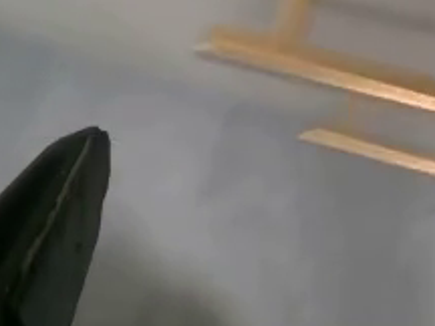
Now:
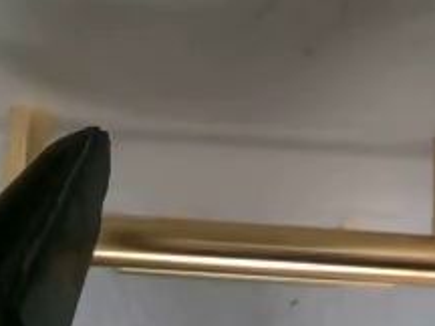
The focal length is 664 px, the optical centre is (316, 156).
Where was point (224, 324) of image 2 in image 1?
[371, 215]
